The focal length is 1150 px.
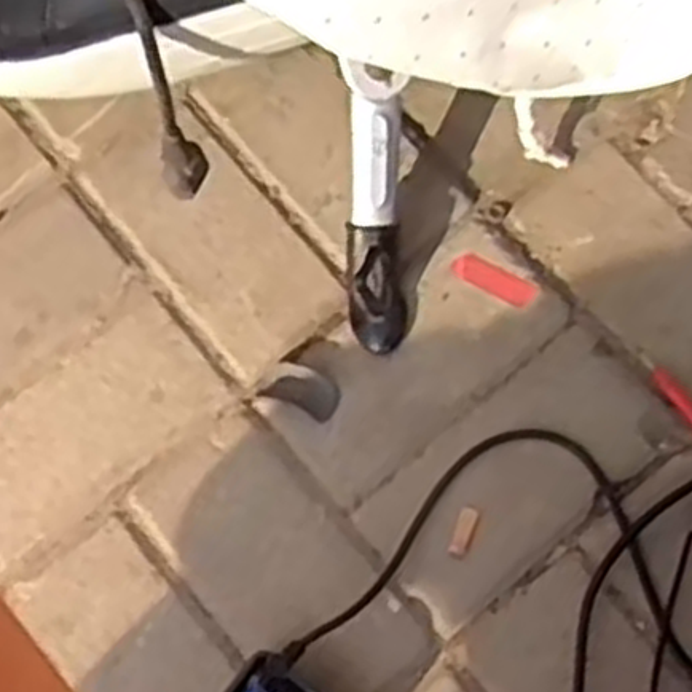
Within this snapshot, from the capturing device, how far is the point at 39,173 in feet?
2.59

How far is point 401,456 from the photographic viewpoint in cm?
71.0

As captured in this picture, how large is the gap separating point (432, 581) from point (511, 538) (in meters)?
0.05

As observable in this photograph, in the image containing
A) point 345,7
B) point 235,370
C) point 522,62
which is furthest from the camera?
point 235,370

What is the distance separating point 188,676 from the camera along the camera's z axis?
0.68 m

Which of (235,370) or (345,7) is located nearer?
(345,7)

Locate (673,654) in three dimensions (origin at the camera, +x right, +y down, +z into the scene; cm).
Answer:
(19.0, 17.9, 65.5)

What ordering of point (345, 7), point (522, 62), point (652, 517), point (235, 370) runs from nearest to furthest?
point (345, 7) < point (522, 62) < point (652, 517) < point (235, 370)

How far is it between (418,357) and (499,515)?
111 mm

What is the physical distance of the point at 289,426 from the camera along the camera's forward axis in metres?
0.71

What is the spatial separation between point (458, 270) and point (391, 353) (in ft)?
0.23

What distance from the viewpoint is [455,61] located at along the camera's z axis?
0.57 meters

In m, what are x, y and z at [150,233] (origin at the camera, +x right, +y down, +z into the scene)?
(-0.129, -0.074, 0.774)

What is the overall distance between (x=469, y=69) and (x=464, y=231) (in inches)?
7.05

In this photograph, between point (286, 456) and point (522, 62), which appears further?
point (286, 456)

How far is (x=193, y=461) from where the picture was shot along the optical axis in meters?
0.72

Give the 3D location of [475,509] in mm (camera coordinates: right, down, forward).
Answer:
(78, 98, 686)

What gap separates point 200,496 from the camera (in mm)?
718

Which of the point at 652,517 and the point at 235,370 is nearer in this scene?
the point at 652,517

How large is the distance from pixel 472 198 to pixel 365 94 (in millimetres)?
111

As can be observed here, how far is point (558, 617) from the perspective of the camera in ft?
2.19

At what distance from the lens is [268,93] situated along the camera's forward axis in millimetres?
788

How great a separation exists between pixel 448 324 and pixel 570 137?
0.487 feet
